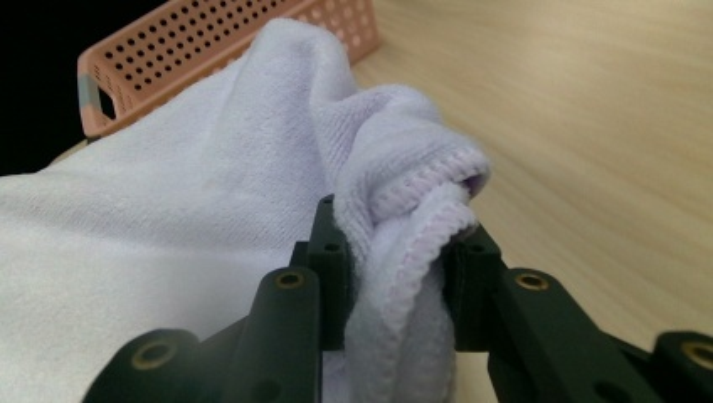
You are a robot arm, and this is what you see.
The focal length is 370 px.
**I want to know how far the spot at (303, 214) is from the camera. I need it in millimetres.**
About 143 mm.

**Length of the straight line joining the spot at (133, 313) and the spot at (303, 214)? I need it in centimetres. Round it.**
About 6 cm.

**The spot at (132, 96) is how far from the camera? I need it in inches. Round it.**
About 17 in.

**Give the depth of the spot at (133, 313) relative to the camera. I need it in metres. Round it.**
About 0.12 m.

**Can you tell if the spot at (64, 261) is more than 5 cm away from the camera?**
Yes.

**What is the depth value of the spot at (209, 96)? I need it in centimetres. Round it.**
About 18 cm.

